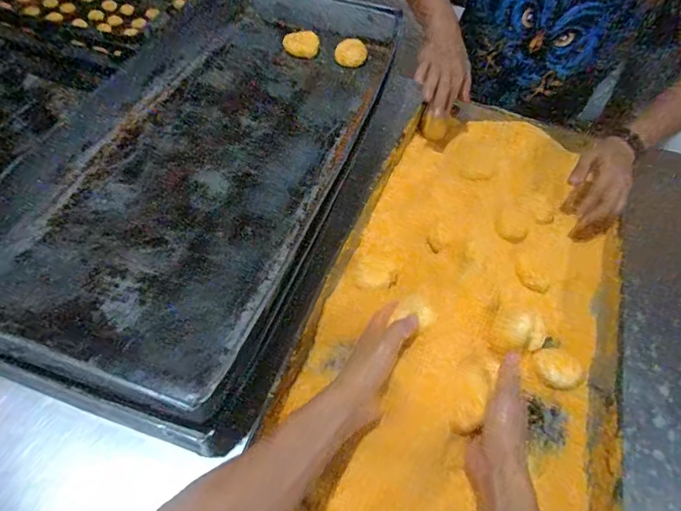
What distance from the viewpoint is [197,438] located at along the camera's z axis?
1.515 ft

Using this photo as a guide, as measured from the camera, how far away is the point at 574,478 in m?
0.493

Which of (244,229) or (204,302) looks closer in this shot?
(204,302)

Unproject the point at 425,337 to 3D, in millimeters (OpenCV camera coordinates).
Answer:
(97, 93, 496)

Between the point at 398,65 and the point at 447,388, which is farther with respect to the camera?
the point at 398,65

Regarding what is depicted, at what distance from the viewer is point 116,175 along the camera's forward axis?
0.653 m

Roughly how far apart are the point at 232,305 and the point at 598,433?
45.6 centimetres

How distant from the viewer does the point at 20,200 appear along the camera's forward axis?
57.5cm

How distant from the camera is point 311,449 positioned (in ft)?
1.296

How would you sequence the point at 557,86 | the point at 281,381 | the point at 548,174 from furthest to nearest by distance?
the point at 557,86
the point at 548,174
the point at 281,381

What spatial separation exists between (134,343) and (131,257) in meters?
0.128

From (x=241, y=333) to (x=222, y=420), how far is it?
0.319 feet

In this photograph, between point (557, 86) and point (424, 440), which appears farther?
point (557, 86)

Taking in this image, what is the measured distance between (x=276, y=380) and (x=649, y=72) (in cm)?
76.8

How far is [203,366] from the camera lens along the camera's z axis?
0.494m

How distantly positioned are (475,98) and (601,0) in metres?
0.248

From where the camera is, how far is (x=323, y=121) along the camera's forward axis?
759 mm

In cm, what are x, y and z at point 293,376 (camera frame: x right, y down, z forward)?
(-5.7, 14.8, 53.4)

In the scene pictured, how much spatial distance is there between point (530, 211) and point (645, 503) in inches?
15.84

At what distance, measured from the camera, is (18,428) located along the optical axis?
0.515 meters

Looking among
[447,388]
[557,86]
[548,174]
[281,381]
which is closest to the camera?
[447,388]

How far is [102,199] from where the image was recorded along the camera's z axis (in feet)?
2.046

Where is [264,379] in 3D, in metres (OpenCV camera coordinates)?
(-0.086, 0.140, 0.497)
